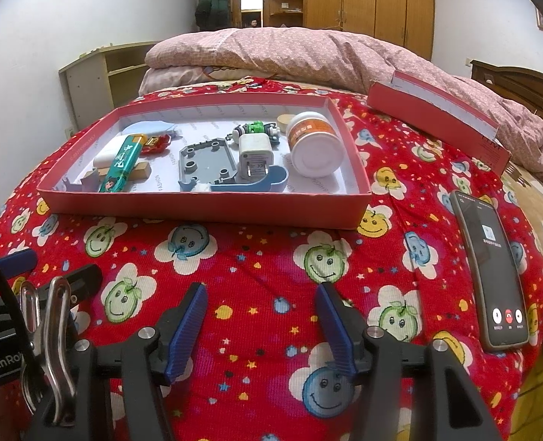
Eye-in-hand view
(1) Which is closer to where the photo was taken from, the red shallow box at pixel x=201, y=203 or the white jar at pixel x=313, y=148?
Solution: The red shallow box sits closer.
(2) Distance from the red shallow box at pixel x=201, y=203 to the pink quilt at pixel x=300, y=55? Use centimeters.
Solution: Best guess: 68.4 cm.
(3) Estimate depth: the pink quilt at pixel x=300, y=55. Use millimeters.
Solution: Close to 585 mm.
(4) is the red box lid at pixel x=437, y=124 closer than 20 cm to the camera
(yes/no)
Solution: no
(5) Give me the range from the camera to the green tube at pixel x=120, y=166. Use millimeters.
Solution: About 163 mm from the camera.
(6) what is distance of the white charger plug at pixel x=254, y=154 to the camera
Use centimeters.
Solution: 16.5 cm from the camera.
